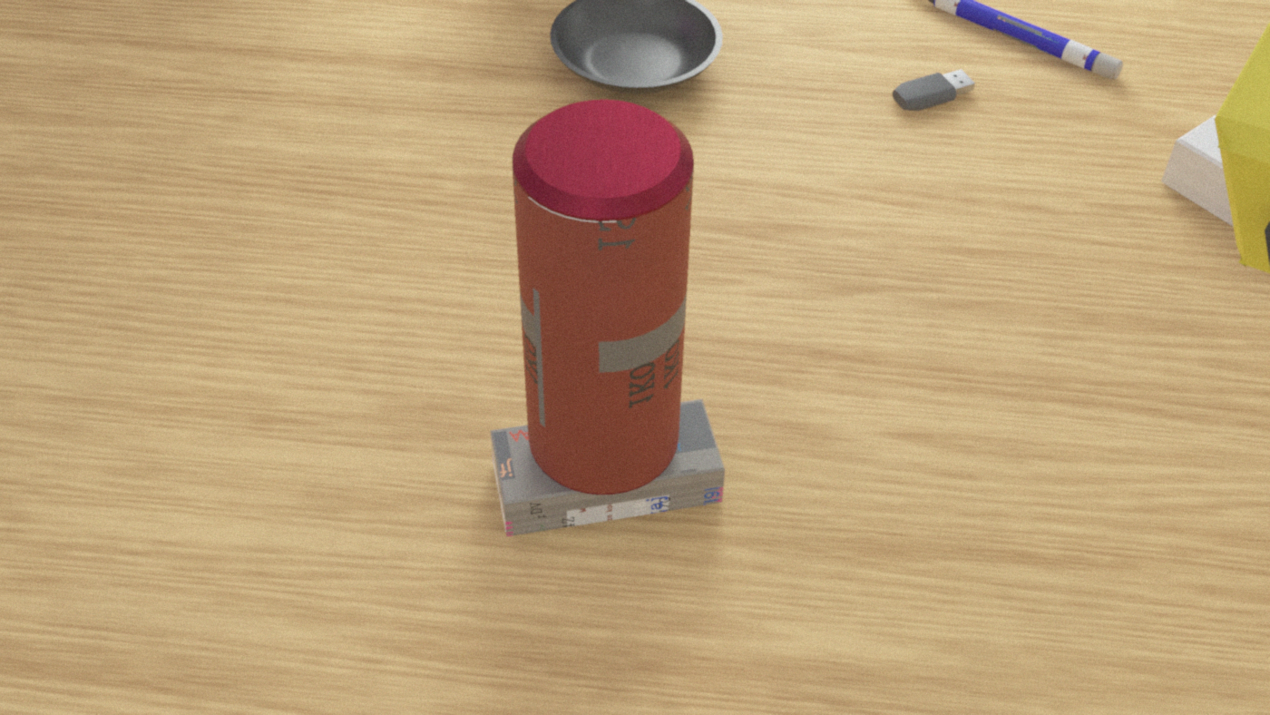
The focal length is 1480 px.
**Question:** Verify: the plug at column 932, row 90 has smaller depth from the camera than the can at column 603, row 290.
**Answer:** No.

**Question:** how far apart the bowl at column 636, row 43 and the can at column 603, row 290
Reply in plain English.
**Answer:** ~31.5 cm

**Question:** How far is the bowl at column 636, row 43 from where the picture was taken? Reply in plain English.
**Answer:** 71.9 cm from the camera.

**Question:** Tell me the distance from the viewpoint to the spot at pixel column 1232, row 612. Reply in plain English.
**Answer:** About 50.5 cm.

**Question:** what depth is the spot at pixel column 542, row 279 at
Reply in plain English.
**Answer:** It's roughly 43.9 cm from the lens.

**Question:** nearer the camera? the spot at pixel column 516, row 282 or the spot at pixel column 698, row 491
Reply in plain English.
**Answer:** The spot at pixel column 698, row 491 is nearer.

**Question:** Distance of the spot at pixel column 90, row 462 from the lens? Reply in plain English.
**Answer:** It's 54.3 cm away.

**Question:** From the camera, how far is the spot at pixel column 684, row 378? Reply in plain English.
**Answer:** Its depth is about 57.5 cm.

